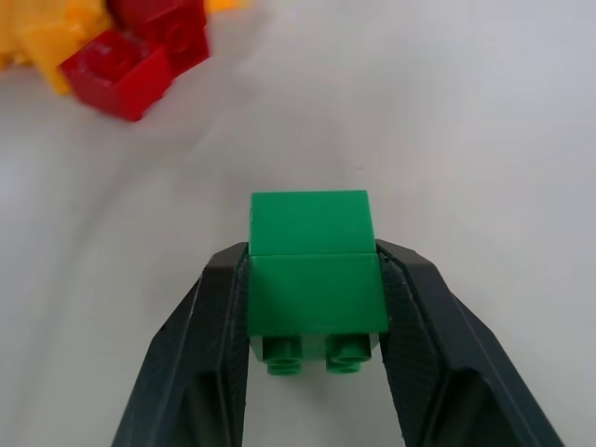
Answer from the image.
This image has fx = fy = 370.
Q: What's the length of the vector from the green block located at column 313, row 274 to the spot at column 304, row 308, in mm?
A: 8 millimetres
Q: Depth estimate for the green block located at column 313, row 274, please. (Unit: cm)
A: 8.5 centimetres
